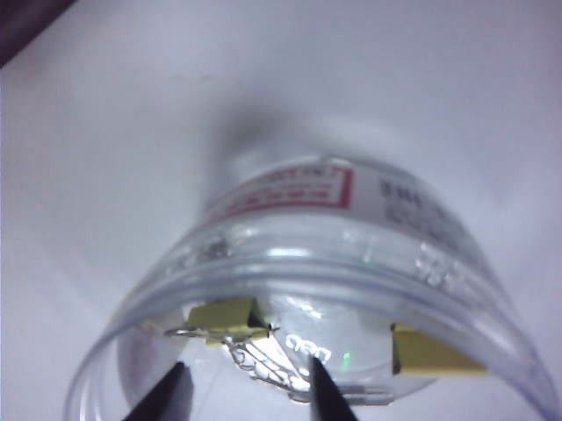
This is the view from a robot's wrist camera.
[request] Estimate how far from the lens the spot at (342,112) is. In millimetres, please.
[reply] 111 mm
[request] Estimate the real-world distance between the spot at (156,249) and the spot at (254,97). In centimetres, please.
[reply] 6.5 cm
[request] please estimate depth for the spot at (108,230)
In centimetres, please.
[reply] 14.2 cm
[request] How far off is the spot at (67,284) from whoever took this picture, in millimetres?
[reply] 156 mm
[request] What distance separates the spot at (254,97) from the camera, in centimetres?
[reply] 11.4 cm
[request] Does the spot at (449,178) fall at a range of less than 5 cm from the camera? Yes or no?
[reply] No
